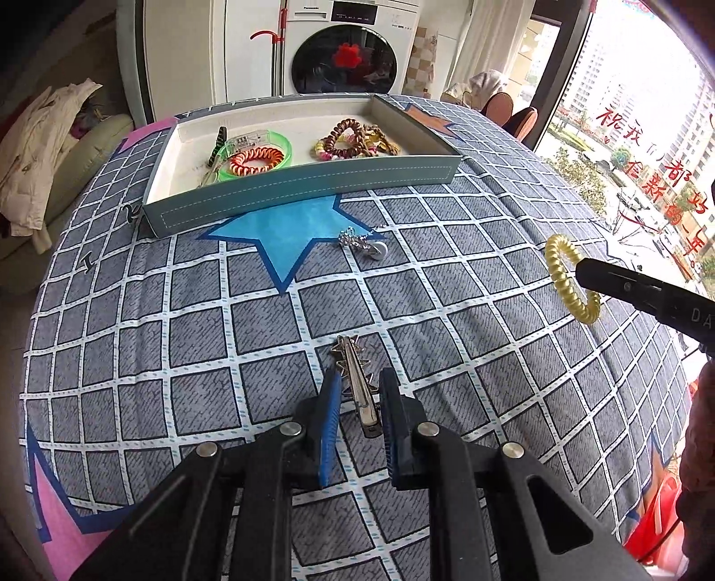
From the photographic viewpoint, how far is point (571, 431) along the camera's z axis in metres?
0.135

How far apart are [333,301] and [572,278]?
9.29 inches

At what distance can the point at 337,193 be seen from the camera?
0.224 metres

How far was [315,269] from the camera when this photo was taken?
17.6 cm

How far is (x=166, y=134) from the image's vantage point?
0.952ft

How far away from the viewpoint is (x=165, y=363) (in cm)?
12.9

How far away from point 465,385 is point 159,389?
0.579 feet

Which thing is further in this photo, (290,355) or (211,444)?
(290,355)

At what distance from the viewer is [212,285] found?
6.32 inches

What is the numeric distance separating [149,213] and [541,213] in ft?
1.329

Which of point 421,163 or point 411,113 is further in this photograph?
point 411,113

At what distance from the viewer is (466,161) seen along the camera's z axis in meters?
0.303

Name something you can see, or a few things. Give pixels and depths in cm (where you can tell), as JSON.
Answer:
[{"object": "tie", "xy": [559, 268]}, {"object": "round pendant", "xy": [364, 242], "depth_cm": 19.4}, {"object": "silver spiky hair clip", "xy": [351, 358], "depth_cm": 13.8}, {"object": "teal tray", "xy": [313, 188], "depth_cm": 20.9}, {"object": "green bangle", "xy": [288, 152]}]

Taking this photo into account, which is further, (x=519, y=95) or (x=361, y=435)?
(x=519, y=95)

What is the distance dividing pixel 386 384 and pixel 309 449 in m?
0.043

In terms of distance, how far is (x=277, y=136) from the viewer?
224mm

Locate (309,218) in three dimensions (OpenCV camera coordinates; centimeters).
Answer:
(-3.9, -6.8, 20.4)

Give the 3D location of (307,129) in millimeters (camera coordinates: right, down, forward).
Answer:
(-67, -223, 294)
